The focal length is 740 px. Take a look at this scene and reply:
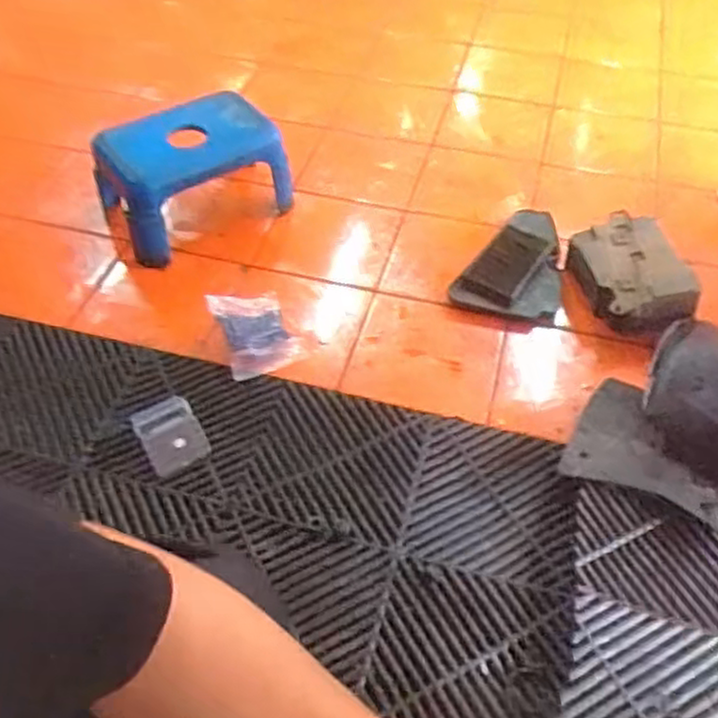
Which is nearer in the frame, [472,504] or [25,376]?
[472,504]

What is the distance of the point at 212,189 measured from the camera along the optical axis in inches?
50.12

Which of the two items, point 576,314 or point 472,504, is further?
point 576,314

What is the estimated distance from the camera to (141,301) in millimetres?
1100

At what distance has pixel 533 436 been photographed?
0.945m

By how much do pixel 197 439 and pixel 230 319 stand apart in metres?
0.189

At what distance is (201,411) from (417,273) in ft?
1.294

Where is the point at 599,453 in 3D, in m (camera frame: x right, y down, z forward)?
(0.288, 0.113, 0.886)

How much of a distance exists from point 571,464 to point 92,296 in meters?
0.727

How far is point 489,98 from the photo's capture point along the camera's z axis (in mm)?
1438

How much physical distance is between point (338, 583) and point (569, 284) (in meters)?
0.559

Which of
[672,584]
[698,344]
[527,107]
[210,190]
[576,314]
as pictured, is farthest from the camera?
[527,107]

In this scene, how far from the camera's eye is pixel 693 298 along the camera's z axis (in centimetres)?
102.2

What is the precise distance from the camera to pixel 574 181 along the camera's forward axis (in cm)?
129.5

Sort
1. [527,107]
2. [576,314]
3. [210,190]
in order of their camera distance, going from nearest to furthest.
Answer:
1. [576,314]
2. [210,190]
3. [527,107]

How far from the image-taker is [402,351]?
3.375 feet

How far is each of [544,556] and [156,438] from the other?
48.3 cm

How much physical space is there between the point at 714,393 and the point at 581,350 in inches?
7.32

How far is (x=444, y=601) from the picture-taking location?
79.4 centimetres

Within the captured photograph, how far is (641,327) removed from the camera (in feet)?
3.403

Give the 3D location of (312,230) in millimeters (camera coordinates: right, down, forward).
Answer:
(-76, -210, 1206)

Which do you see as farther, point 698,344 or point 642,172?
point 642,172

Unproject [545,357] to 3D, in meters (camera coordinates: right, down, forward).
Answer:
(0.258, -0.002, 1.021)
